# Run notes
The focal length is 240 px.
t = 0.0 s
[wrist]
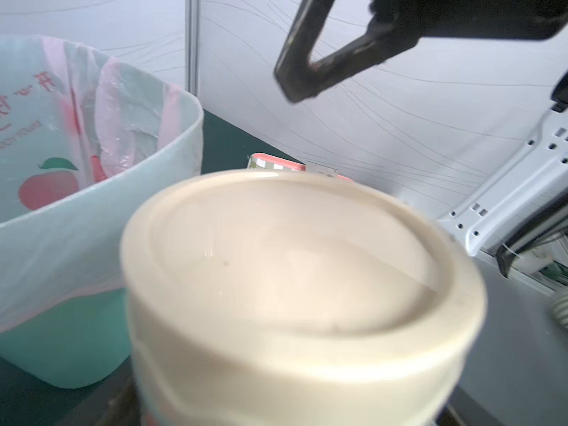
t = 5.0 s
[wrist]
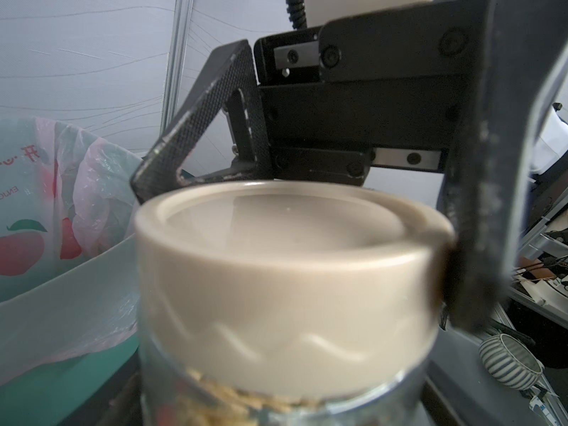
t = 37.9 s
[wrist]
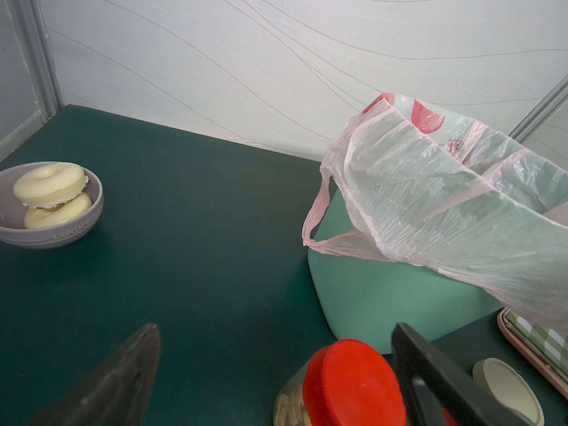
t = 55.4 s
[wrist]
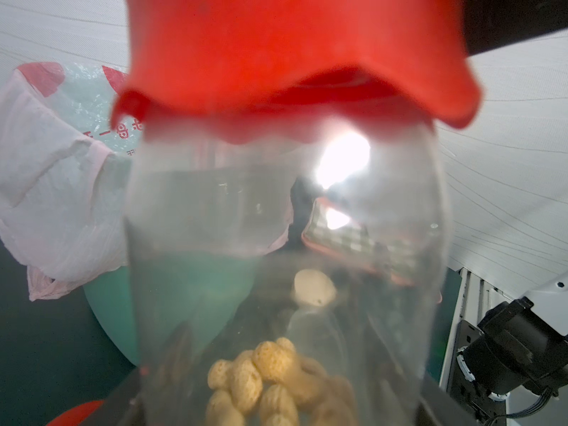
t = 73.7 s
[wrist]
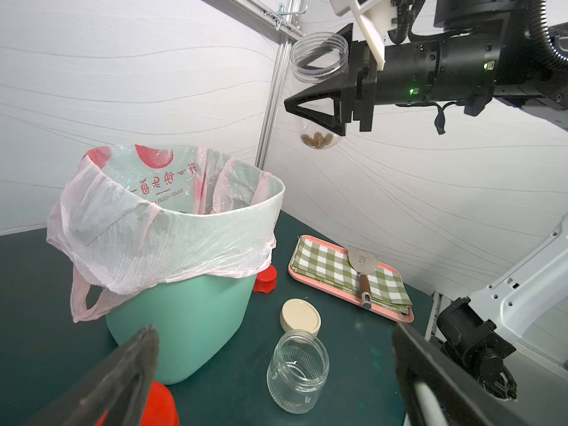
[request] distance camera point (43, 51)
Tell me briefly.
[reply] 393 millimeters or so.
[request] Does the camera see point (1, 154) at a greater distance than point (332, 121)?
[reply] yep
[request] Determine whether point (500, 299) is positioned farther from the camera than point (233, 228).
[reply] yep
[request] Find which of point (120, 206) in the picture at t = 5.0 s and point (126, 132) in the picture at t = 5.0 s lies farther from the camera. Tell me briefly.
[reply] Point (126, 132) in the picture at t = 5.0 s, I'd say.
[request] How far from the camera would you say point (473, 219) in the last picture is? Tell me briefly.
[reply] It's about 632 millimeters away.
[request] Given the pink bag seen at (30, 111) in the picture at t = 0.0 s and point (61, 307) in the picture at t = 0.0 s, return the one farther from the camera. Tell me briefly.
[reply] The pink bag seen at (30, 111) in the picture at t = 0.0 s is more distant.
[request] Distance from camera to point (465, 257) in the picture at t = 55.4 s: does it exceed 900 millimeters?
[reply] nope
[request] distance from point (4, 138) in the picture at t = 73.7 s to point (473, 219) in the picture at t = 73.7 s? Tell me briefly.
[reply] Close to 1025 millimeters.
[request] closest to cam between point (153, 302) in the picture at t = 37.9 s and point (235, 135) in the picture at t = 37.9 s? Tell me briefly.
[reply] Point (153, 302) in the picture at t = 37.9 s is nearer.
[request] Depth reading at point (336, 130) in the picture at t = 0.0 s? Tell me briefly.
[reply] It's 671 millimeters away.
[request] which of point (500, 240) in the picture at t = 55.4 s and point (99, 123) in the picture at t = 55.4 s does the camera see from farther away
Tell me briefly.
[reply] Looks like point (500, 240) in the picture at t = 55.4 s.
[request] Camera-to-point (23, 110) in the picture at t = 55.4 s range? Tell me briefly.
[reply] It's about 134 millimeters away.
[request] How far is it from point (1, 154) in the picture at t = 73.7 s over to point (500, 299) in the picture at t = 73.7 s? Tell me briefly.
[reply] Best guess: 878 millimeters.
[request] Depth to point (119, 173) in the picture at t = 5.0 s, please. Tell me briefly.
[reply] About 276 millimeters.
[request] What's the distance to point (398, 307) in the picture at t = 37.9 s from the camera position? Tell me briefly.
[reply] Its depth is about 250 millimeters.
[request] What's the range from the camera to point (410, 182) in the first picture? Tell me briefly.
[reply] Roughly 651 millimeters from the viewpoint.
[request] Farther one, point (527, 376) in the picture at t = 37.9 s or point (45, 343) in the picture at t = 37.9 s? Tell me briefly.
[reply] Point (527, 376) in the picture at t = 37.9 s is further away.
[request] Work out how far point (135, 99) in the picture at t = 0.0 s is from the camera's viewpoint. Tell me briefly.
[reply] About 240 millimeters from the camera.
